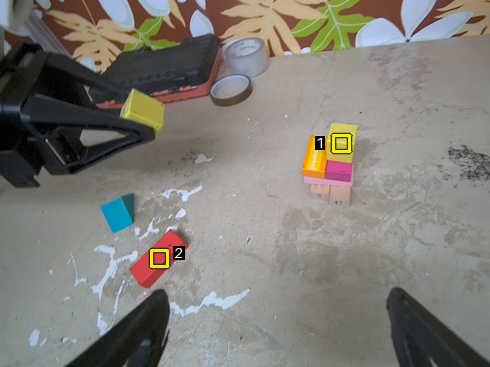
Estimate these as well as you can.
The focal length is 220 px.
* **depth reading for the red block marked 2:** 25.9 centimeters
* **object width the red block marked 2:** 3.2 centimeters
